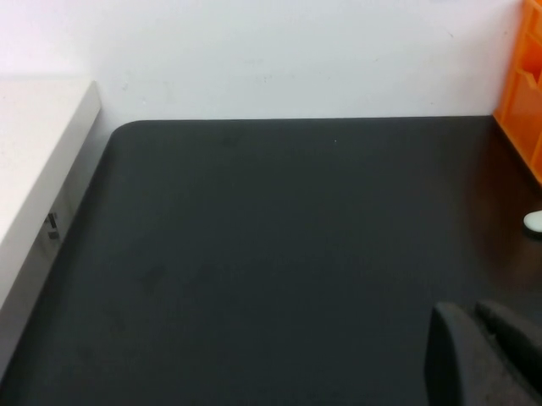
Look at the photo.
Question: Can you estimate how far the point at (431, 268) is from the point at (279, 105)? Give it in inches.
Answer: 9.7 inches

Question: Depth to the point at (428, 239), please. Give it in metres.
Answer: 0.397 metres

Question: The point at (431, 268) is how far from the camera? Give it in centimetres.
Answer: 37.4 centimetres

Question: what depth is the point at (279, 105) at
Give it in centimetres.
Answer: 53.6 centimetres

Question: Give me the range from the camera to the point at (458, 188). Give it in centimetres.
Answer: 44.5 centimetres

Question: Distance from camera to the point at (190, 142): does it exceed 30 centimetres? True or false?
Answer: true

